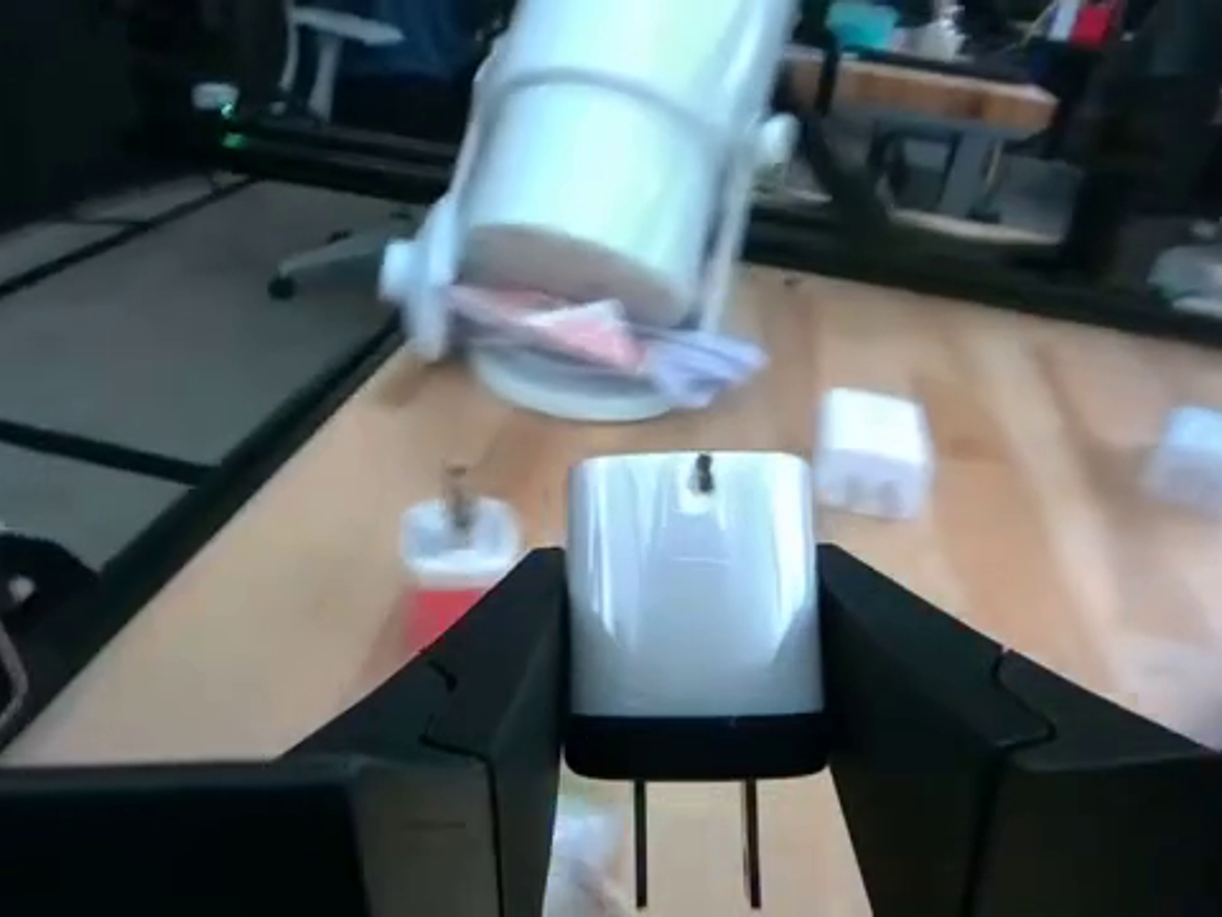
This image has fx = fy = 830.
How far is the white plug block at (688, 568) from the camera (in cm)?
8.8
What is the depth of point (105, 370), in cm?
183.6
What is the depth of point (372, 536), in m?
0.262
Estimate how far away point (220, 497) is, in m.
0.268
